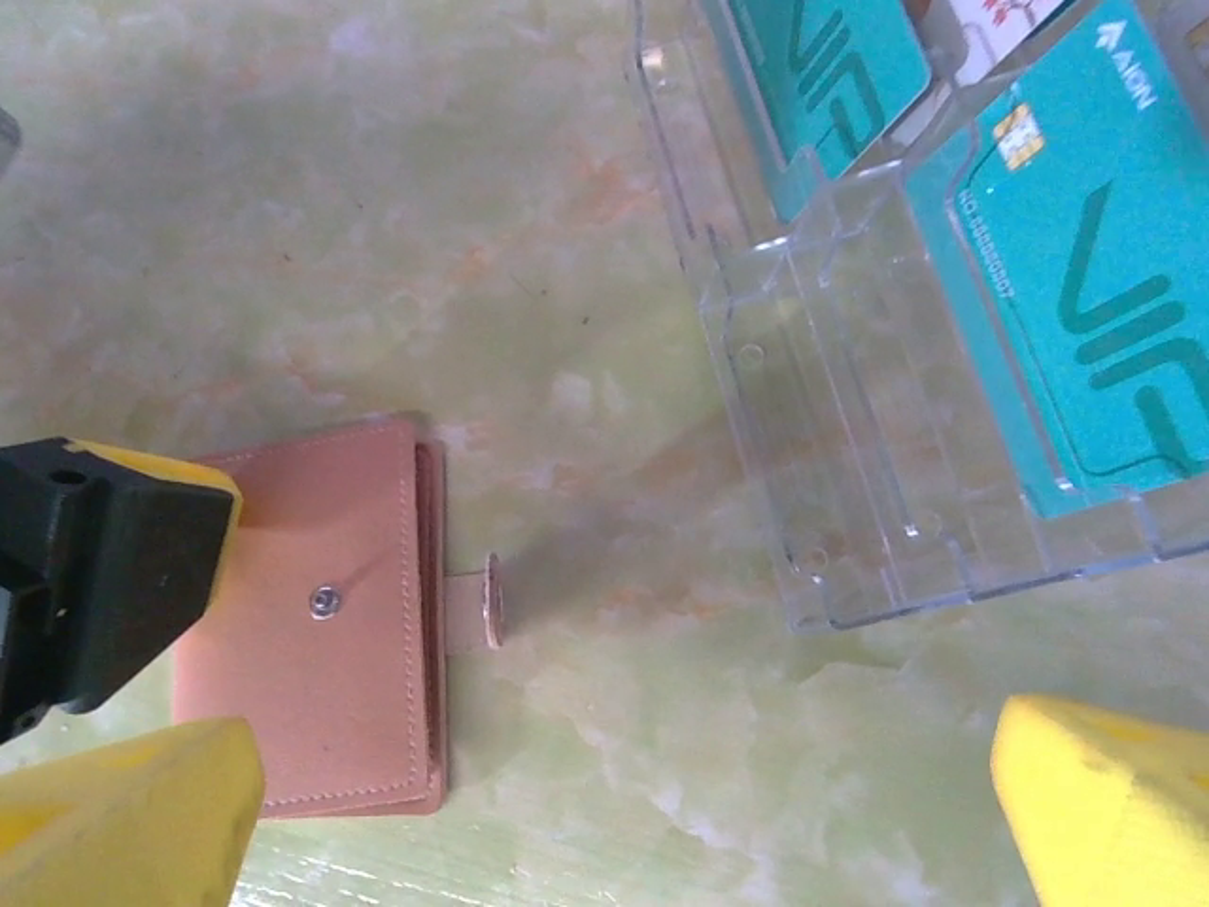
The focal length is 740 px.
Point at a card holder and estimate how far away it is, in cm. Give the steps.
Position in the image: (316, 643)
Opposite edges: (338, 429), (338, 813)
Apparent span = 813 - 429 = 384 px
Real span ≈ 10.6 cm
Depth = focal length · real span / apparent span = 740 · 10.6 / 384 = 20.4 cm
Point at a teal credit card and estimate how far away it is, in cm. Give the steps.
Position in the image: (1064, 212)
Opposite edges: (1022, 77), (1178, 479)
Apparent span = √((1178 - 1022)² + (479 - 77)²) = 431 px
Real span ≈ 8.4 cm
Depth = focal length · real span / apparent span = 740 · 8.4 / 431 = 14.4 cm
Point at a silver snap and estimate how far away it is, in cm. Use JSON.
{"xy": [325, 599], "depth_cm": 20.4}
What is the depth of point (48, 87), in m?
0.280
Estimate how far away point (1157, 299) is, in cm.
13.1
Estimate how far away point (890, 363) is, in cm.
21.3
